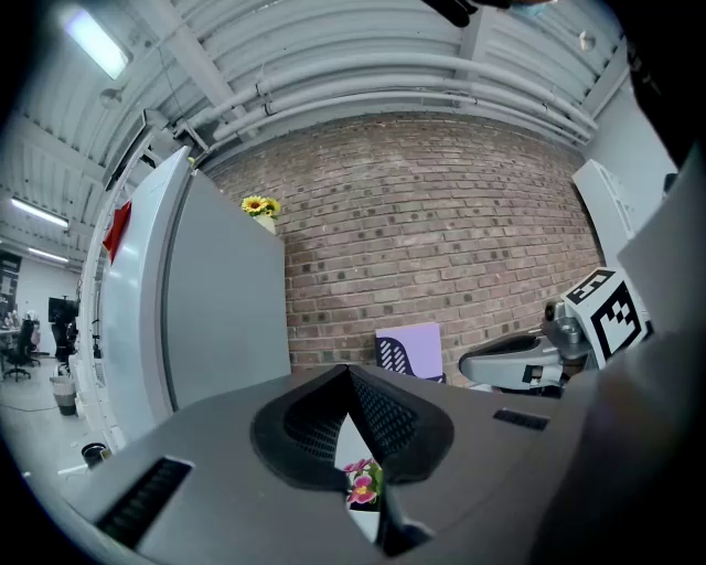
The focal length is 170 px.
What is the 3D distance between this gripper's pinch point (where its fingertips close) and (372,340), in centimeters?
61.9

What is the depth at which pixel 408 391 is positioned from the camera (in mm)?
64

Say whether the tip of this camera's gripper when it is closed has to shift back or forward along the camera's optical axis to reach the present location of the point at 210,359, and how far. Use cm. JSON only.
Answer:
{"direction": "forward", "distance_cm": 17.8}

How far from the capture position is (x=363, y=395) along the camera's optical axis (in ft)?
0.272

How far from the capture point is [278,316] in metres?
0.624

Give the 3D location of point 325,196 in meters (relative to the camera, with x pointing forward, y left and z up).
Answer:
(0.842, 0.139, 0.463)

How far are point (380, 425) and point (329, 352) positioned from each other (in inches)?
27.48

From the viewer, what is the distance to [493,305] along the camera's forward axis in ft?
2.099

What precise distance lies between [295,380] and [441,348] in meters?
0.743

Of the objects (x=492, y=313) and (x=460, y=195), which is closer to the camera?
(x=492, y=313)

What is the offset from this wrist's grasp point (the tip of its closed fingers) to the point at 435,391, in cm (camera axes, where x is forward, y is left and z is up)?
(-5.0, -2.8, 0.6)

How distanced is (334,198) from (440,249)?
0.598 metres

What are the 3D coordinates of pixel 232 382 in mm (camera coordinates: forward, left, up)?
(333, 304, -257)

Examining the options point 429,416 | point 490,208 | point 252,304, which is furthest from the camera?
point 490,208

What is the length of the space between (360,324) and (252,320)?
427mm

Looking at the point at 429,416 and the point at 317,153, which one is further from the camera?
the point at 317,153

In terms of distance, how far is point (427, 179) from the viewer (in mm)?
788

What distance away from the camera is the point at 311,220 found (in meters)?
0.828

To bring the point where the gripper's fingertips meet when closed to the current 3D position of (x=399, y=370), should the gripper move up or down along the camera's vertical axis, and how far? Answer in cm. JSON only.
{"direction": "down", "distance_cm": 27.8}

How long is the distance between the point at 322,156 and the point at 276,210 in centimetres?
55.2

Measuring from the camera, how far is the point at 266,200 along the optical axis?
0.623m

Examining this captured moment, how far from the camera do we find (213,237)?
0.342 meters

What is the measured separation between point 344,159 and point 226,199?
0.778 metres

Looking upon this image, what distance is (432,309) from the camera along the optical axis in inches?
26.66

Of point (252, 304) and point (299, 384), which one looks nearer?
point (299, 384)

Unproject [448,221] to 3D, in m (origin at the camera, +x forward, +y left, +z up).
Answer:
(0.733, -0.480, 0.302)

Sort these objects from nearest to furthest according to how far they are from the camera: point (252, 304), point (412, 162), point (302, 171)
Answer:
point (252, 304) → point (412, 162) → point (302, 171)
